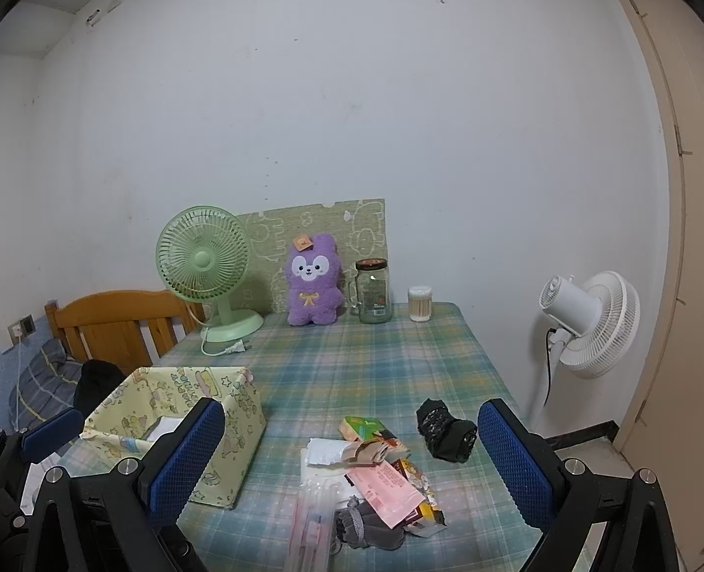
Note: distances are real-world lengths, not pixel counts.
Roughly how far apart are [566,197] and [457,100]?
413 mm

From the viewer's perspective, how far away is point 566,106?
618mm

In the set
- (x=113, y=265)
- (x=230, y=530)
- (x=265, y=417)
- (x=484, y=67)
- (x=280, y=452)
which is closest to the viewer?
(x=230, y=530)

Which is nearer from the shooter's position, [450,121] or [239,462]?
[239,462]

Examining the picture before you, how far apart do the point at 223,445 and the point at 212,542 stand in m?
0.111

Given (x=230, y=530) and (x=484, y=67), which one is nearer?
(x=230, y=530)

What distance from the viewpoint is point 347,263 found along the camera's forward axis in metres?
0.798

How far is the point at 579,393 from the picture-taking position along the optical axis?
873 mm

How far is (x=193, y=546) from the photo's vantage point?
0.190 metres

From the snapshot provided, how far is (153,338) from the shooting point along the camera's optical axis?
0.878m

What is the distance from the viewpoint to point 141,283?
0.841 metres

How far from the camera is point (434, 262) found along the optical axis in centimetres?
78.0

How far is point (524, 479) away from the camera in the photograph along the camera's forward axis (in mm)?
64

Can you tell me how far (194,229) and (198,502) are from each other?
52.3cm

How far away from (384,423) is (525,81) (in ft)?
3.035

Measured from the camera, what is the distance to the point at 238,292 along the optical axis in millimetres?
839

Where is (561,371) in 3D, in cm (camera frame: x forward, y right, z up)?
(84.9, 73.4, -28.1)

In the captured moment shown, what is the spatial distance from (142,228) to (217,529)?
0.895m

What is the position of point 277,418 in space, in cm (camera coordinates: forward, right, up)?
(40.5, -10.9, -19.1)

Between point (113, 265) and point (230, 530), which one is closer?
point (230, 530)

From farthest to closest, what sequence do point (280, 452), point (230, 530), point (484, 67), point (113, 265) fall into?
point (113, 265)
point (484, 67)
point (280, 452)
point (230, 530)

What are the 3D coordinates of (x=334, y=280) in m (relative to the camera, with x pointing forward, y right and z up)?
(0.740, -0.042, 0.013)

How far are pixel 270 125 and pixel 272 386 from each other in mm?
638
